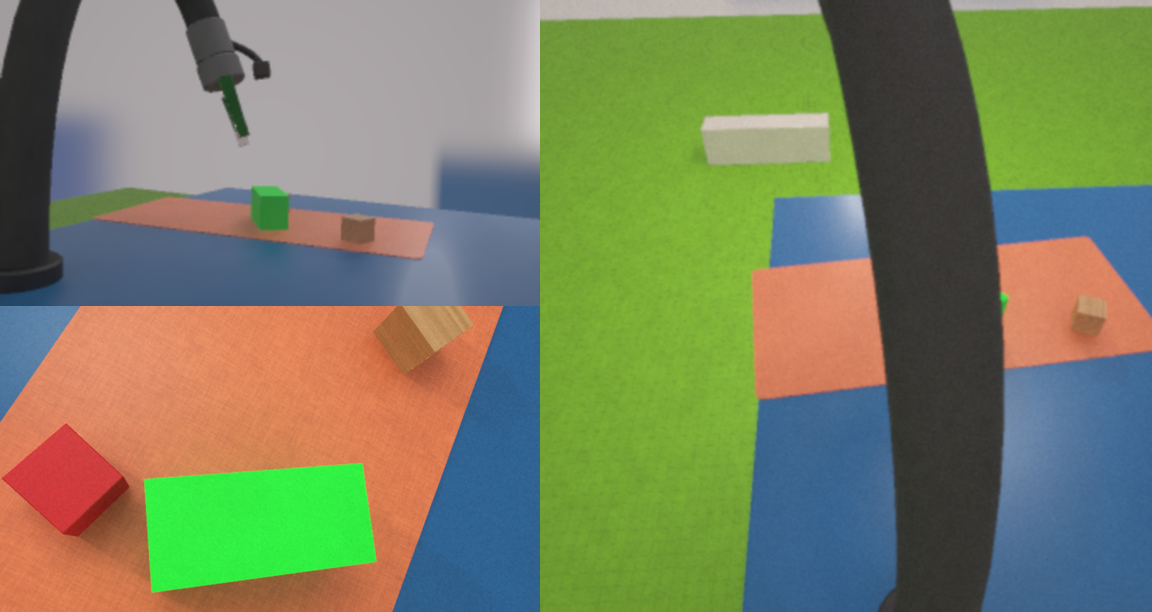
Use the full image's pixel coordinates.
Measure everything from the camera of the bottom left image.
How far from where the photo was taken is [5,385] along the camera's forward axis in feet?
0.755

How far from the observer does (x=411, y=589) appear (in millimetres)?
259

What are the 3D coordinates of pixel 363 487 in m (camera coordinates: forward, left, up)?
(0.203, -0.044, -0.013)

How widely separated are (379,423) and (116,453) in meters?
0.157

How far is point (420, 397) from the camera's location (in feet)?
0.934

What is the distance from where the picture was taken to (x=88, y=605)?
8.52 inches

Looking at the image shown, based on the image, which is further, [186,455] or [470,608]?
[470,608]

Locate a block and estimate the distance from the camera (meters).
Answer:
[255,524], 0.188 meters

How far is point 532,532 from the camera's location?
286 mm

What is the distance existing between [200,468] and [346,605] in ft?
0.373

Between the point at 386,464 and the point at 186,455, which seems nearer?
the point at 186,455

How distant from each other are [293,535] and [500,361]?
0.217 meters

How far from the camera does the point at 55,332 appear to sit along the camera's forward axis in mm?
241

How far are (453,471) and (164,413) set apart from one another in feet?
0.606

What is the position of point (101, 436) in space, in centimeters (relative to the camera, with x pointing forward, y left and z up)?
(23.4, 9.0, 1.2)

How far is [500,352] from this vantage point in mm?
309

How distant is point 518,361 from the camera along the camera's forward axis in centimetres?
31.2
